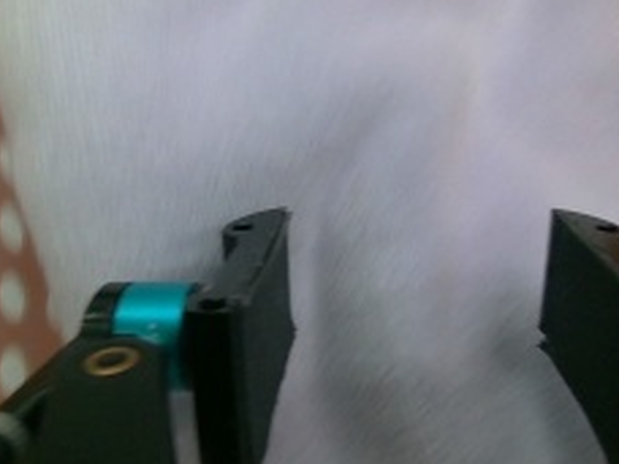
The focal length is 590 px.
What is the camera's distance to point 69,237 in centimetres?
15.1

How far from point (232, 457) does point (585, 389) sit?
5.6cm

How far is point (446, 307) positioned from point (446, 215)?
26mm

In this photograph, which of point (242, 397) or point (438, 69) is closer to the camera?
point (242, 397)

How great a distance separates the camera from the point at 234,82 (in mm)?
169

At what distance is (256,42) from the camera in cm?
17.3

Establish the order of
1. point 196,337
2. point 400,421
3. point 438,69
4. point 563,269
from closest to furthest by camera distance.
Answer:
point 196,337 < point 563,269 < point 400,421 < point 438,69

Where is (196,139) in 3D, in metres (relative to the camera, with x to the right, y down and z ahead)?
(-0.030, -0.025, 0.163)

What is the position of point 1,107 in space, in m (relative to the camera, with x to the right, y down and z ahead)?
(-0.078, -0.032, 0.157)

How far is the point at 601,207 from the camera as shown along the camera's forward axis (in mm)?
166

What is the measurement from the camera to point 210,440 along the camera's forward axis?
8.2cm

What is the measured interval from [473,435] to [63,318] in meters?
0.103

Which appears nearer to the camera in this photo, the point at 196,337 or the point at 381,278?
the point at 196,337

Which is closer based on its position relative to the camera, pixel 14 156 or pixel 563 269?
pixel 563 269

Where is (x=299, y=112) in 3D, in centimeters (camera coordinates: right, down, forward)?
(-0.2, -3.4, 16.7)

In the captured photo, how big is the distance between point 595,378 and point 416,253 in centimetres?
7.4

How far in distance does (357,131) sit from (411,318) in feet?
0.180

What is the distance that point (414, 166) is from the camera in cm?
16.5

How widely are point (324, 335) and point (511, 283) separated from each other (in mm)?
53

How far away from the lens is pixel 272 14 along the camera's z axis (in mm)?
177

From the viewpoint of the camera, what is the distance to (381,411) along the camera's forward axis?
0.489ft

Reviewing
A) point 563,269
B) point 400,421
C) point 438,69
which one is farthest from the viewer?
point 438,69

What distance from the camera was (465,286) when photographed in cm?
15.6
